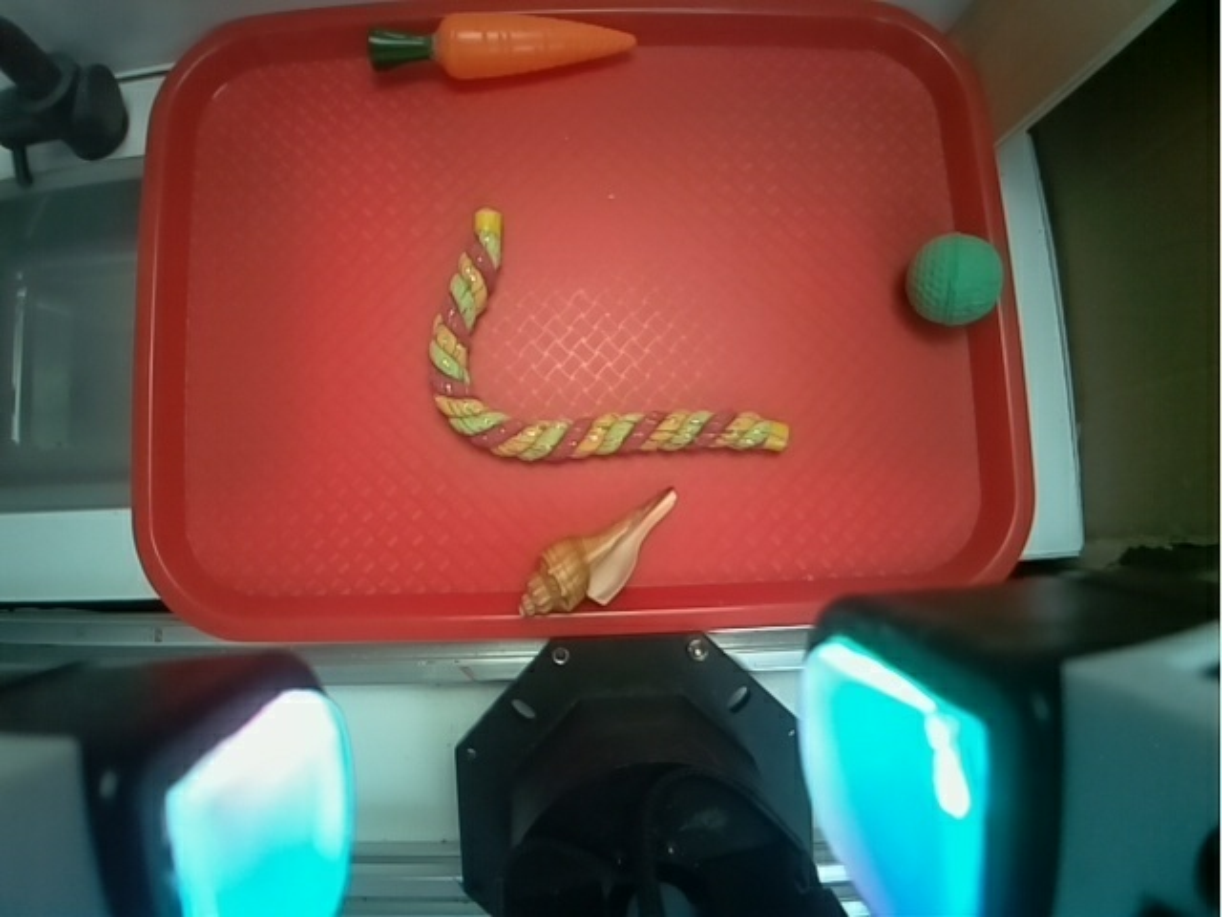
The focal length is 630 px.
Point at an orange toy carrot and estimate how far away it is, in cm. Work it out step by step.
Location: (510, 42)
Endpoints: (369, 47), (632, 47)
Apparent size = 632 − 369 = 263 px
Actual size ≈ 13.4 cm
Depth = focal length × actual size / apparent size = 630 × 13.4 / 263 = 32.1 cm
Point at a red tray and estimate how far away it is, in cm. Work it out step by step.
Location: (285, 287)
Endpoints: (138, 325), (1013, 310)
Apparent size = √((1013 − 138)² + (325 − 310)²) = 875 px
Actual size ≈ 42.5 cm
Depth = focal length × actual size / apparent size = 630 × 42.5 / 875 = 30.6 cm
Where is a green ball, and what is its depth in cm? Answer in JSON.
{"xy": [953, 281], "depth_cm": 28.5}
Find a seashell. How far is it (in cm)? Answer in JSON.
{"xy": [594, 554], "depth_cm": 27.8}
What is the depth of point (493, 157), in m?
0.315
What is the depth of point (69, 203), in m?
0.323
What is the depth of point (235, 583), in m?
0.295
